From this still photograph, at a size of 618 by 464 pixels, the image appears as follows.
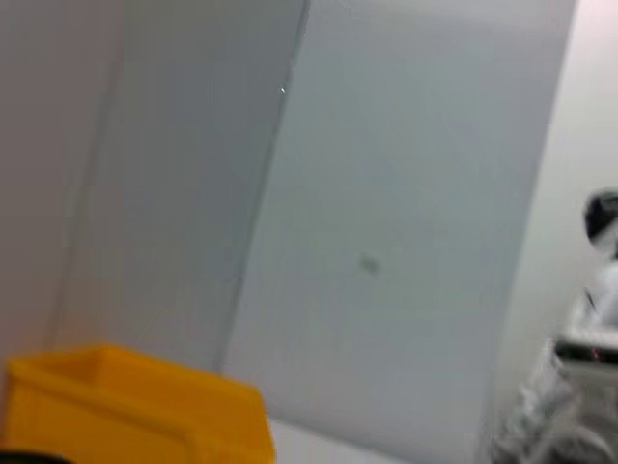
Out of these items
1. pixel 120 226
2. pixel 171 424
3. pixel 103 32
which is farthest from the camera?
pixel 120 226

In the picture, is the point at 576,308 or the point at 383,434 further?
the point at 576,308

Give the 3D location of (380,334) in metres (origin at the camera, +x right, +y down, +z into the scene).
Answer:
(0.117, 0.149, 0.875)

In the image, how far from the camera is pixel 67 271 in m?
0.56

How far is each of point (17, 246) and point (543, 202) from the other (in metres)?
2.31

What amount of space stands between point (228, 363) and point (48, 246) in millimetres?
467

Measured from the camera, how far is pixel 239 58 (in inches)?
30.78

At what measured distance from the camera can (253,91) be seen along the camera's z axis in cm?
83.9

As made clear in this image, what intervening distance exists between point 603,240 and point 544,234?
1.590 feet

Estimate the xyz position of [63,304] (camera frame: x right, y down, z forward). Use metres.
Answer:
(-0.227, 0.066, 0.563)

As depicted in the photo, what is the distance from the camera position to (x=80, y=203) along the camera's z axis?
0.56 meters

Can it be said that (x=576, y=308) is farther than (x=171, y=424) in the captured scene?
Yes

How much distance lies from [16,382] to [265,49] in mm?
548

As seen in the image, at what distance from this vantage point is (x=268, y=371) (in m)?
0.92

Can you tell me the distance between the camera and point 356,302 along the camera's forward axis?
889 mm

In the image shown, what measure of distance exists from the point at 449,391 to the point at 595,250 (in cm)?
181.9

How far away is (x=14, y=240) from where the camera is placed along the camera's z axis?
0.49 m

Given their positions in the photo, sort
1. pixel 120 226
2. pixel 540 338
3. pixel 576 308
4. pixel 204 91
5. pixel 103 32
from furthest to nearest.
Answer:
pixel 540 338 → pixel 576 308 → pixel 204 91 → pixel 120 226 → pixel 103 32

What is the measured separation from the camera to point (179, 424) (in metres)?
0.46

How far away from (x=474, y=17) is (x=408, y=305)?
434 mm

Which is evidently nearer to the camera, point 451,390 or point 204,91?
point 204,91

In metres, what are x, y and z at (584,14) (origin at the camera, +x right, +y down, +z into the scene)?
(1.153, -0.898, 2.425)

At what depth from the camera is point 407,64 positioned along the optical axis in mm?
893
